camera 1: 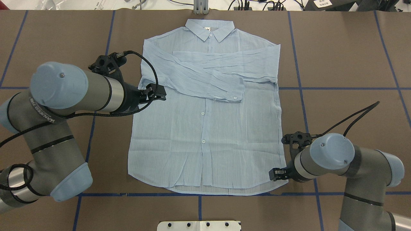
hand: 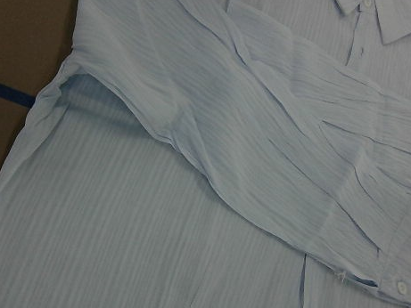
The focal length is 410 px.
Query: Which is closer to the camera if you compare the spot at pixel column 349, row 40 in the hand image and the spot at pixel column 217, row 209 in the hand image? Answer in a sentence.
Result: It looks like the spot at pixel column 217, row 209 in the hand image is nearer.
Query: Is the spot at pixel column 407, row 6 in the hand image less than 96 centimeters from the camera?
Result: yes
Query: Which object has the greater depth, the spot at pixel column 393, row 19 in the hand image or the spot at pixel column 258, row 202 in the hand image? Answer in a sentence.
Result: The spot at pixel column 393, row 19 in the hand image is more distant.
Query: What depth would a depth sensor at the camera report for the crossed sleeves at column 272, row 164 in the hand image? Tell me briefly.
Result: About 39.0 centimeters.
